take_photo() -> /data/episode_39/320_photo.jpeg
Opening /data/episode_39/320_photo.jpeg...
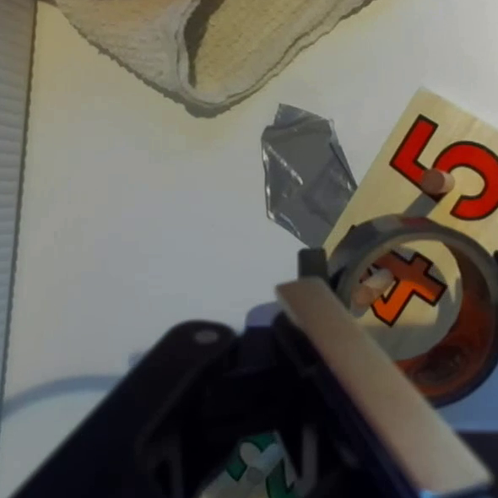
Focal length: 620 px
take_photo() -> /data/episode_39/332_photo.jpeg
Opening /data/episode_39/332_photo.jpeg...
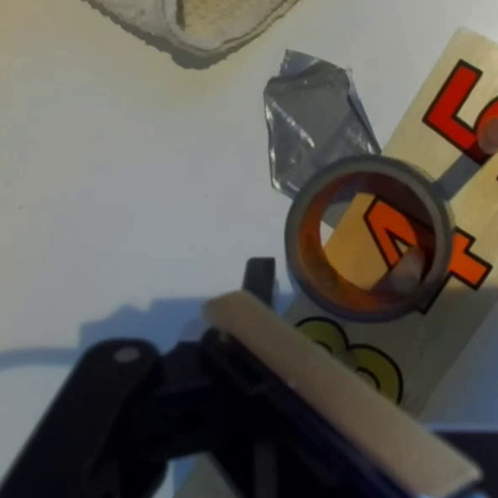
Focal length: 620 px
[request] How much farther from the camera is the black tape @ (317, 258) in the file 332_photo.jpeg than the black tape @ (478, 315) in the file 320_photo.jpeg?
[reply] 2.9 centimeters
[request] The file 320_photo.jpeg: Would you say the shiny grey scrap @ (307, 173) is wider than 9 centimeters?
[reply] No
